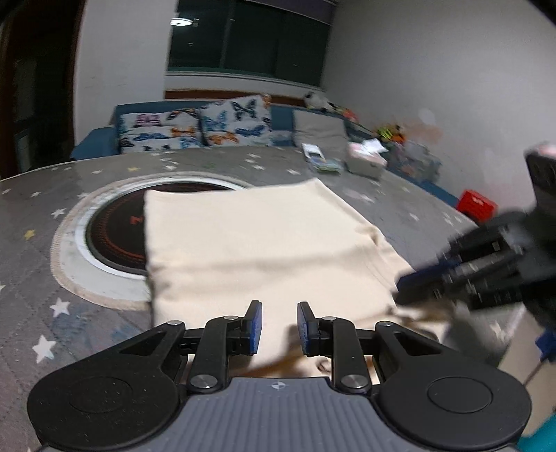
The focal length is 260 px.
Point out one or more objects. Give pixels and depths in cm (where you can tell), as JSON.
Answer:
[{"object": "tissue box", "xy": [365, 162], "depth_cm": 55.9}, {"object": "small box", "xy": [323, 163], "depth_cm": 53.6}, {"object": "red crate", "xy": [476, 205], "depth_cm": 142.1}, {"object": "cream garment", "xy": [250, 243], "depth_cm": 26.8}, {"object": "round black hotplate", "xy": [111, 229], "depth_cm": 26.0}, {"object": "grey star-patterned table", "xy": [42, 223]}]

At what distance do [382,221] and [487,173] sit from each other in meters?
1.98

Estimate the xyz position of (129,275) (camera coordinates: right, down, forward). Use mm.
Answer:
(-137, 29, 206)

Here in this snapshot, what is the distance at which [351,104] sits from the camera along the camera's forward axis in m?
2.66

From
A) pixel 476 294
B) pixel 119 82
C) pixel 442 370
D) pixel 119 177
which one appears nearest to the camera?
pixel 442 370

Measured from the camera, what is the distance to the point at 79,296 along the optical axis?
0.549 feet

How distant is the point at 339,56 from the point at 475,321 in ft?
11.31

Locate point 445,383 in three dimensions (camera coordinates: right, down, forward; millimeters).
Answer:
(44, 37, 50)

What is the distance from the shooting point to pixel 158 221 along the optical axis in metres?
0.28

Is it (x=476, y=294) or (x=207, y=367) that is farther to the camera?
(x=476, y=294)

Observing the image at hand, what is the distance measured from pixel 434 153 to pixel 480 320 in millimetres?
2277

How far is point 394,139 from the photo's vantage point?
85.87 inches

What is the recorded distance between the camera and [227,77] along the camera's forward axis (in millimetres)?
2205

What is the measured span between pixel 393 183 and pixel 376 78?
8.039 feet

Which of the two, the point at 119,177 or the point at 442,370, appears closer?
the point at 442,370

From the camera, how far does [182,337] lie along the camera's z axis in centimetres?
8.8

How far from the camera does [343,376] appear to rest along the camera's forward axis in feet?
0.20

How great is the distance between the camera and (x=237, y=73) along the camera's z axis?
2.40 m
